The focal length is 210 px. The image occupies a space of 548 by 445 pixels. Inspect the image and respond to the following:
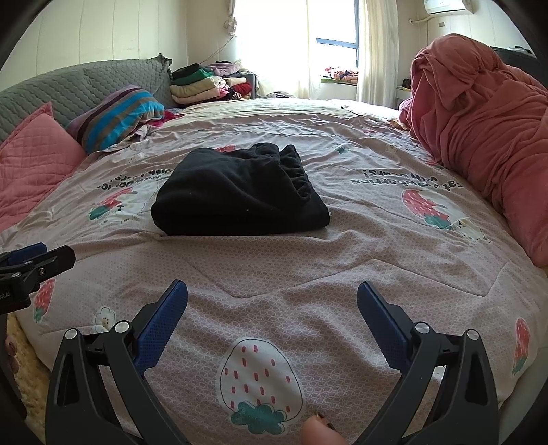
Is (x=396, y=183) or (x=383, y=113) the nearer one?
(x=396, y=183)

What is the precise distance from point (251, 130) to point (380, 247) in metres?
0.559

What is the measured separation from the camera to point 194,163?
0.284 meters

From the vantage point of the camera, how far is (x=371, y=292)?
9.3cm

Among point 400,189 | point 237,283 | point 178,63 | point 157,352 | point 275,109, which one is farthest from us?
point 178,63

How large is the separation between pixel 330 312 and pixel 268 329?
0.050 metres

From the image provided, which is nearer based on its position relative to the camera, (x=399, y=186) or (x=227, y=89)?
(x=399, y=186)

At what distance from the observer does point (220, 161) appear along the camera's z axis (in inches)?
11.40

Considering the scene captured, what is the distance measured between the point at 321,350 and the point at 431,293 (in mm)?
119

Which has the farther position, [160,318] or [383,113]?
[383,113]

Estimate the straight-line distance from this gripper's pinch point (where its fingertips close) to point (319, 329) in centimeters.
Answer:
5.5

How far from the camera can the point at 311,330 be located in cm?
14.0

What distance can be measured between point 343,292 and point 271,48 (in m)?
3.054

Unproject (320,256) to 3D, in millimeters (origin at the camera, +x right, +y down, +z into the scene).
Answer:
(48, 31, 204)

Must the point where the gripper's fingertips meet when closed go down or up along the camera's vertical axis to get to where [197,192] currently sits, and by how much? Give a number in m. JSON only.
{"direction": "up", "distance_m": 0.071}

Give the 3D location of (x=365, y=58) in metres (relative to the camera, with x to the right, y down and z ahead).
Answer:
(1.259, -2.253, 1.960)

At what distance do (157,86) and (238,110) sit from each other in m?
0.966

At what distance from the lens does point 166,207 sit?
0.691 ft

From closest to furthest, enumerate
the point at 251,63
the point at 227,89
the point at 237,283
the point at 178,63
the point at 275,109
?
the point at 237,283, the point at 275,109, the point at 227,89, the point at 178,63, the point at 251,63

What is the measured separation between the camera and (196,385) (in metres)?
0.107

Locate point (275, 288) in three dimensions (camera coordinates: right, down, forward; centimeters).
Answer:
(0.3, 5.5, 17.6)

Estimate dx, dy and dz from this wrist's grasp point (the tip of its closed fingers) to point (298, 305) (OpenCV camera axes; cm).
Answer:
(2.0, 2.8, 3.0)

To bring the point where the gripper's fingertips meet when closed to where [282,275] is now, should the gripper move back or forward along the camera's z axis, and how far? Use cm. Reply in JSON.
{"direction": "forward", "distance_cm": 5.9}

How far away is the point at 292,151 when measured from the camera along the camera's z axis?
1.121ft

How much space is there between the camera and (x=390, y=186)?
1.082 feet

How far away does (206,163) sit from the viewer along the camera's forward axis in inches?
10.54

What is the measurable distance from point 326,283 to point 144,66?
1.978 m
